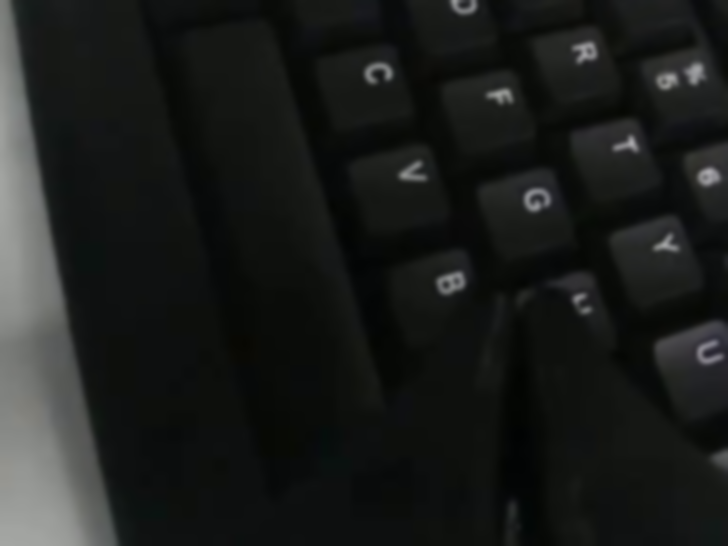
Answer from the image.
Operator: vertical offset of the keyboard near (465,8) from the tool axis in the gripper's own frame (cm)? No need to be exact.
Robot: Up: 4 cm.
